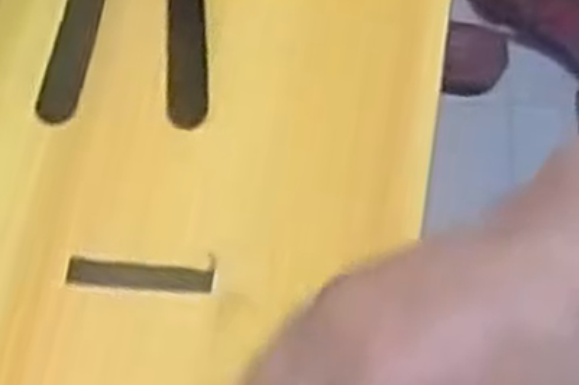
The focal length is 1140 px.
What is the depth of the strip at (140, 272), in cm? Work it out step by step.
Endpoints: (65, 271), (214, 281)
Real span: about 6.2 cm
Span in the image = sqrt((214 - 65)^2 + (281 - 271)^2) = 149 px
Distance = focal length * real span / span in the image = 1140 * 6.2 / 149 = 47.4 cm
